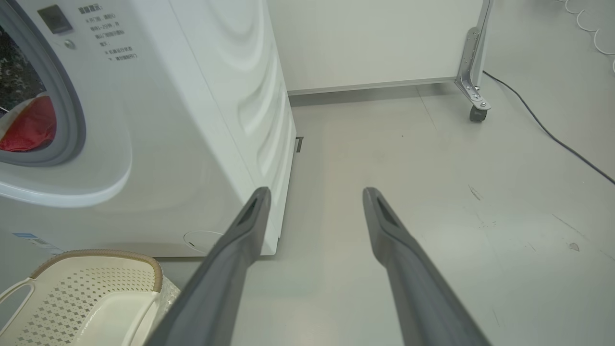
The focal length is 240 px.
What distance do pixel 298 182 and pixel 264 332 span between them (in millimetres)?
399

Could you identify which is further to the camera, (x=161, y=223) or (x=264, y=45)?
(x=264, y=45)

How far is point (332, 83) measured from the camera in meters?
0.88

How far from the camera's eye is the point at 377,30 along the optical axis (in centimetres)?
74.5

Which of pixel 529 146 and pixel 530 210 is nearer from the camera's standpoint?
pixel 530 210

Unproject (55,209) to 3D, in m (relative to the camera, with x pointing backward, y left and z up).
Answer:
(-0.415, 0.457, -0.037)

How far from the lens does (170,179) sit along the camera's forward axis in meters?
0.34

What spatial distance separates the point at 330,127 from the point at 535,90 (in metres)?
0.79

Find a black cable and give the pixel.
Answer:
(553, 138)

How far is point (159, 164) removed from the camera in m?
0.32

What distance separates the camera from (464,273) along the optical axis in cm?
45.6

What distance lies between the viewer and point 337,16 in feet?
2.38

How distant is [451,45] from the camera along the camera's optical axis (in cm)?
75.8

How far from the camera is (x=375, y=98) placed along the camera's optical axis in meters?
0.96

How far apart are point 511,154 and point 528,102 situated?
323 millimetres

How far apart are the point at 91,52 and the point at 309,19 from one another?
688 mm

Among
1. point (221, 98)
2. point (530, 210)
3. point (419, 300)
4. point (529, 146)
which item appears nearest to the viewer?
point (419, 300)

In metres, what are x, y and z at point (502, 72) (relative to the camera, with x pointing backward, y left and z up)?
(-0.953, -0.841, 0.495)

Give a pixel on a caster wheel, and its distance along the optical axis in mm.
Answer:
(475,113), 741 mm
